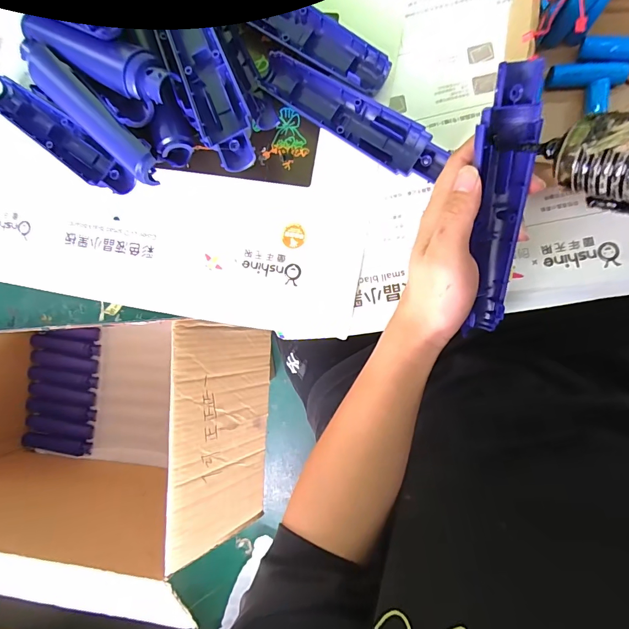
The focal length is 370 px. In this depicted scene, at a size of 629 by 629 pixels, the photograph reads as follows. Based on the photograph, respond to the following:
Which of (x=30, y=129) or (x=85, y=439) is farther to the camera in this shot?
(x=85, y=439)

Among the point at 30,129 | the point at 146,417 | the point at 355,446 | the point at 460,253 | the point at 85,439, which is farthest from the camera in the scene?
the point at 146,417

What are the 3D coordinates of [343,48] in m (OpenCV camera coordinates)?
(0.024, -0.218, 0.302)

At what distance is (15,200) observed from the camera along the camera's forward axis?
0.370 m

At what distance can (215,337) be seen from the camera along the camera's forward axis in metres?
0.531

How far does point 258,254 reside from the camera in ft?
1.050

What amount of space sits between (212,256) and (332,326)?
0.402ft

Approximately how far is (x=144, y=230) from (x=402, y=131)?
0.791ft

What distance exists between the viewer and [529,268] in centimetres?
28.8

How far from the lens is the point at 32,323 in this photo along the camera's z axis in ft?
1.176

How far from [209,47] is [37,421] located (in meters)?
0.926

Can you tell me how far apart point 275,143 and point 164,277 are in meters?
0.154

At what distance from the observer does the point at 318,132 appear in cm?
31.4

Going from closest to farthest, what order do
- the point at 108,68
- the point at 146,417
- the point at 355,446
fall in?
1. the point at 355,446
2. the point at 108,68
3. the point at 146,417

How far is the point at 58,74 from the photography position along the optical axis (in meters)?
0.316

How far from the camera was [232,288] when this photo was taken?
32.3 centimetres

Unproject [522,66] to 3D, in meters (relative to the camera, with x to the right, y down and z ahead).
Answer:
(0.114, -0.136, 0.202)

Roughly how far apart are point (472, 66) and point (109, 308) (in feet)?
1.232

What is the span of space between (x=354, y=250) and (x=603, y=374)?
243 millimetres

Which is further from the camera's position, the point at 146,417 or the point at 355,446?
the point at 146,417

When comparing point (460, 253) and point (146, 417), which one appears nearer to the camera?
point (460, 253)

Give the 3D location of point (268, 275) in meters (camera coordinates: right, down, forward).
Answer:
(-0.039, -0.033, 0.317)

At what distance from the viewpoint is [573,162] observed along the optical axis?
7.25 inches
